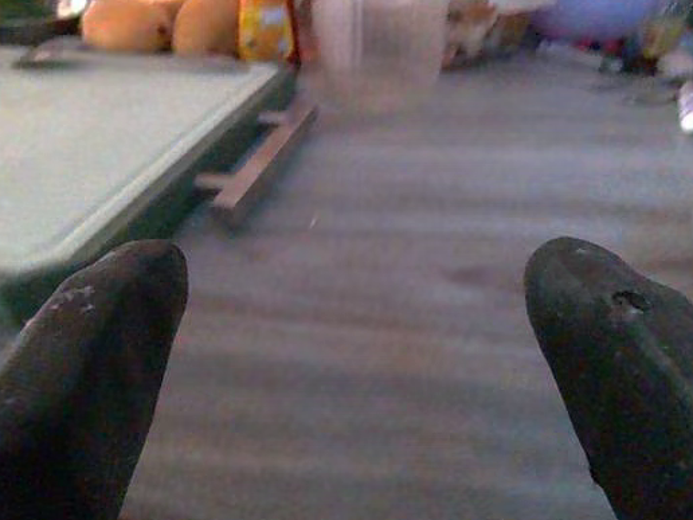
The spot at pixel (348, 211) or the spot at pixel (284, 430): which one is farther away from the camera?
Between the spot at pixel (348, 211) and the spot at pixel (284, 430), the more distant from the lens is the spot at pixel (348, 211).

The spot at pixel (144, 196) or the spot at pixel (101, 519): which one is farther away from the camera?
Between the spot at pixel (144, 196) and the spot at pixel (101, 519), the more distant from the lens is the spot at pixel (144, 196).

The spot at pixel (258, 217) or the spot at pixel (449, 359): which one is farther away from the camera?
Between the spot at pixel (258, 217) and the spot at pixel (449, 359), the more distant from the lens is the spot at pixel (258, 217).

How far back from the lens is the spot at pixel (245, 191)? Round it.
The spot at pixel (245, 191) has a depth from the camera of 26 cm.

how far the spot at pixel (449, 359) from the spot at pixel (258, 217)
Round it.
The Euclidean distance from the spot at pixel (449, 359) to the spot at pixel (258, 217) measures 12 cm.

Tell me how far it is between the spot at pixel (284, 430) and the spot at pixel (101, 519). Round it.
A straight line from the spot at pixel (284, 430) to the spot at pixel (101, 519) would be 10 cm long.

